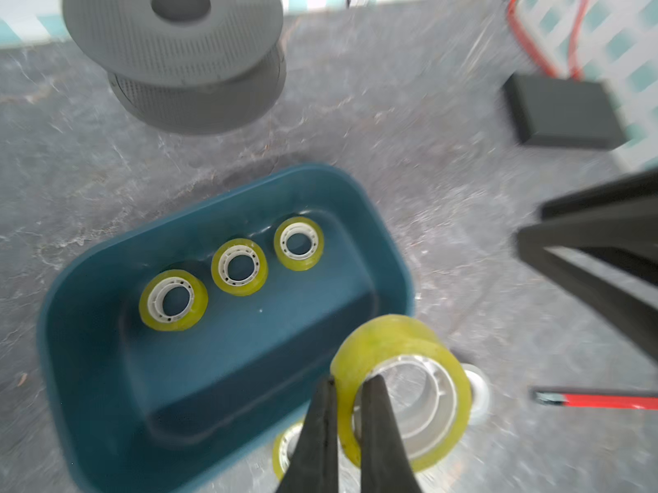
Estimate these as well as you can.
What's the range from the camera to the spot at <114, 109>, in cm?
31.2 centimetres
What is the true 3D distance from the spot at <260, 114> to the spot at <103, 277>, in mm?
220 millimetres
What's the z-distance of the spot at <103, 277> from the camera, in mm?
223 millimetres
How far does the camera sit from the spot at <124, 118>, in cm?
31.0 centimetres
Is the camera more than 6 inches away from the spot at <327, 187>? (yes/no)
yes
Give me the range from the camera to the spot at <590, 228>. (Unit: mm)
100 millimetres
